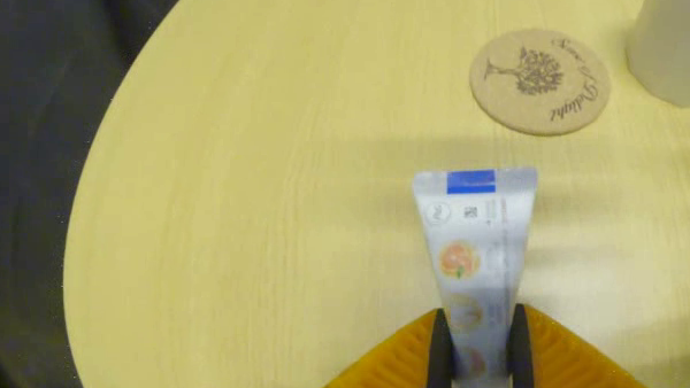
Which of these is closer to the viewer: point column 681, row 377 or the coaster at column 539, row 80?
point column 681, row 377
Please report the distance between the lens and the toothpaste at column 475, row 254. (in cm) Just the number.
9.9
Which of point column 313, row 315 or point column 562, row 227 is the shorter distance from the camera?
point column 562, row 227
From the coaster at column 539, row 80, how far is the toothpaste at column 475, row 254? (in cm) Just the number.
16.9
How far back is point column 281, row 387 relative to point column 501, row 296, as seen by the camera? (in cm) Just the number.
8.8
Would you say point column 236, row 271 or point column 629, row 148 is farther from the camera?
point column 236, row 271
